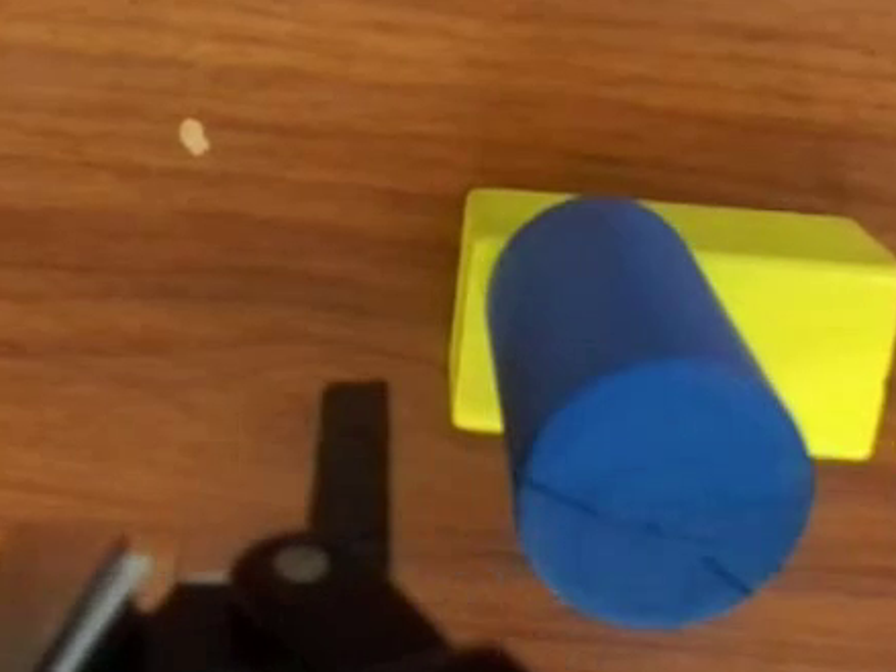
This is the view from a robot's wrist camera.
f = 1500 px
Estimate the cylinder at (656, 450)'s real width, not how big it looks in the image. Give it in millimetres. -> 28 mm.
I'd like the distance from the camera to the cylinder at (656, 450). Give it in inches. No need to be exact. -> 6 in.
